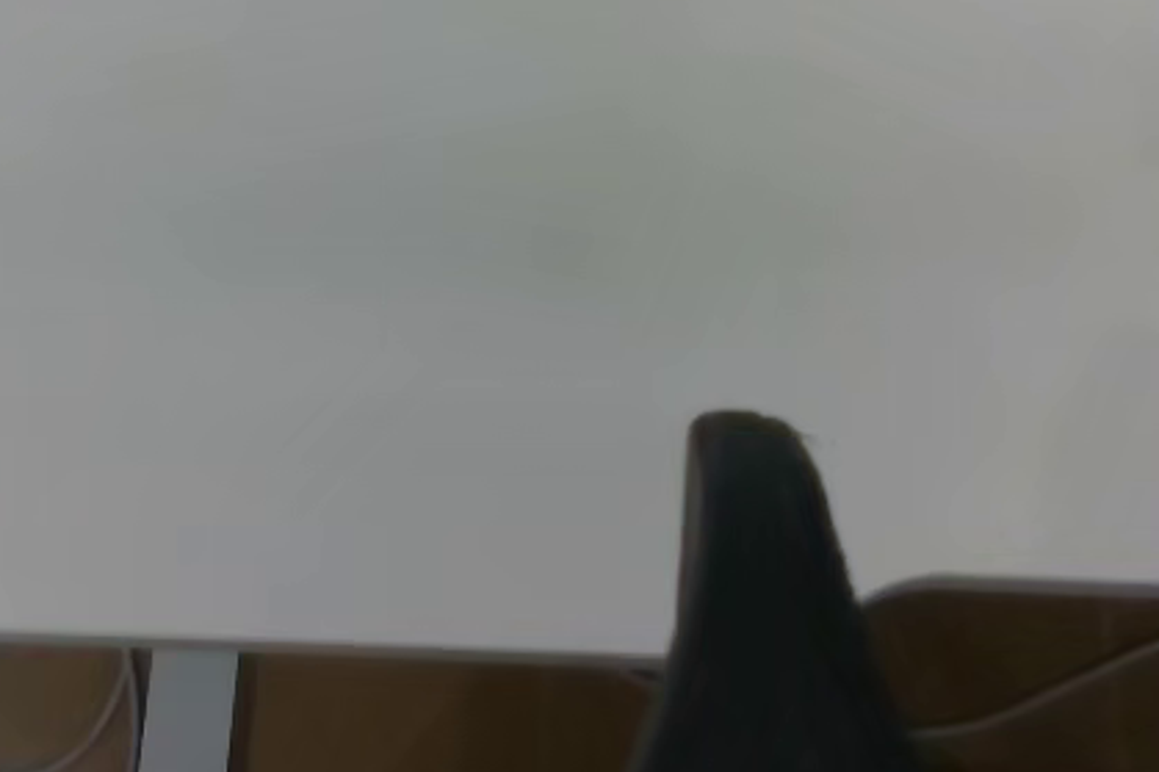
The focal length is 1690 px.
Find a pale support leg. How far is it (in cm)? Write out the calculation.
Location: (186, 726)
Edge pixels: (149, 717), (231, 725)
Apparent size = √((231 − 149)² + (725 − 717)²) = 82 px
Real size ≈ 6.0 cm
Depth = focal length × real size ÷ apparent size = 1690 × 6.0 ÷ 82 = 123.7 cm
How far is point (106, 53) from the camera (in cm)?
52.7
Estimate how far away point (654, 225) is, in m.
0.498
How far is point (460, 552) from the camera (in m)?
0.458
